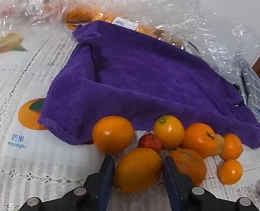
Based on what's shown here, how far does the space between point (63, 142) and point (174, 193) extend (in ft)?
0.318

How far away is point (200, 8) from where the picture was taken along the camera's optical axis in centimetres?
39.8

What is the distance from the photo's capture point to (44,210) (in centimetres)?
6.1

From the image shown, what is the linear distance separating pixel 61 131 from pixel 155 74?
0.192m

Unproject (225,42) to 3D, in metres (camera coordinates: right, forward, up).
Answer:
(0.255, 0.361, 0.179)

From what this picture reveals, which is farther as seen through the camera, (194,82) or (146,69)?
(194,82)

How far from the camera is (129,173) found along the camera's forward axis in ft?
0.342

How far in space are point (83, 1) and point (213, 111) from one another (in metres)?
0.416

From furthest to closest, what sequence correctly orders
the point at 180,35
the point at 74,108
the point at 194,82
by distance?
the point at 180,35 → the point at 194,82 → the point at 74,108

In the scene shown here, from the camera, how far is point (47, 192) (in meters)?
0.092

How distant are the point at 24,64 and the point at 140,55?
0.679ft

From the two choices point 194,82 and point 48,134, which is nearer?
point 48,134

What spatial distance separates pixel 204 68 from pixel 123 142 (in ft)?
1.035

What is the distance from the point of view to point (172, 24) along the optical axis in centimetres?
39.0

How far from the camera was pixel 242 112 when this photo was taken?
28.5 centimetres

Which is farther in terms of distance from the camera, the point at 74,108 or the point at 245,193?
the point at 245,193

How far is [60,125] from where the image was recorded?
12.2 cm

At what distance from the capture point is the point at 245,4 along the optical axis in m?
0.399

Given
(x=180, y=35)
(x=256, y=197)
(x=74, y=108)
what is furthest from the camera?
(x=180, y=35)

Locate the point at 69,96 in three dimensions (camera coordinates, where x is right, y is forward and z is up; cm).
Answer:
(-5.2, 13.2, 0.8)

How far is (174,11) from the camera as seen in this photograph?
38.2 cm

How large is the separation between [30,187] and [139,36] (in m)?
0.305

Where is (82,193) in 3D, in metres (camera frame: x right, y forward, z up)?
(-0.025, 0.071, -0.044)
